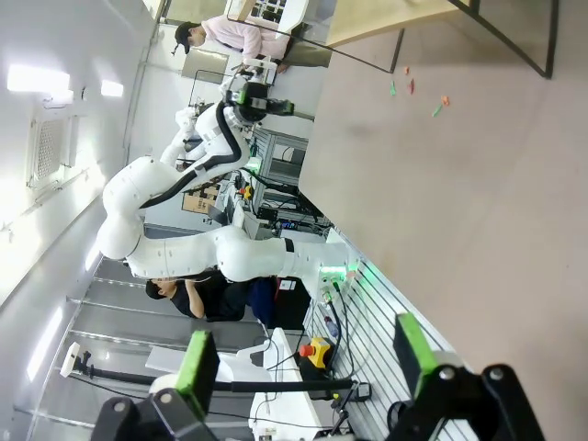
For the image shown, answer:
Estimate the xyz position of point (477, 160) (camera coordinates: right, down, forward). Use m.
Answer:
(0.261, -0.095, 0.416)

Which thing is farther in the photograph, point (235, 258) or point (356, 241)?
point (235, 258)

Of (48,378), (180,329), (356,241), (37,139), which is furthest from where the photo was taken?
(180,329)

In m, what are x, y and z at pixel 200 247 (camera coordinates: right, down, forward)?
(-0.255, 0.056, 0.884)

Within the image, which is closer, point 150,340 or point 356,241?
point 356,241

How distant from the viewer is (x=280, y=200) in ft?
9.05

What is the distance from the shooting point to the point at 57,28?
186.6 centimetres

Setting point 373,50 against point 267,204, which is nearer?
point 373,50

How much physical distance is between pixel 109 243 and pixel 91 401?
3096 millimetres

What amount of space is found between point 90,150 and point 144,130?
6.741 feet

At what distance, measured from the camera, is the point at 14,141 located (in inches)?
68.25

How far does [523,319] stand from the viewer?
0.31 m

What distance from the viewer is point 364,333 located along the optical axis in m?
0.86

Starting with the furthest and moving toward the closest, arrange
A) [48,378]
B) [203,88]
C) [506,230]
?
[203,88] → [48,378] → [506,230]

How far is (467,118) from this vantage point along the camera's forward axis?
437 mm

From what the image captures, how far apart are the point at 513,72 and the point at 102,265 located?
5279 mm

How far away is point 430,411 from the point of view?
0.08 metres

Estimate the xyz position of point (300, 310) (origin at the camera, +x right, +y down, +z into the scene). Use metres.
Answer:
(0.056, 0.655, 2.533)

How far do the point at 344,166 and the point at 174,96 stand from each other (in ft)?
18.03

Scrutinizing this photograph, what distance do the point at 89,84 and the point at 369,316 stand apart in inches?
147.09

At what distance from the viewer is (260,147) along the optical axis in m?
2.52

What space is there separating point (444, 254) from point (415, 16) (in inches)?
13.18

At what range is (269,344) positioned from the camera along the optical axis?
1.22 meters
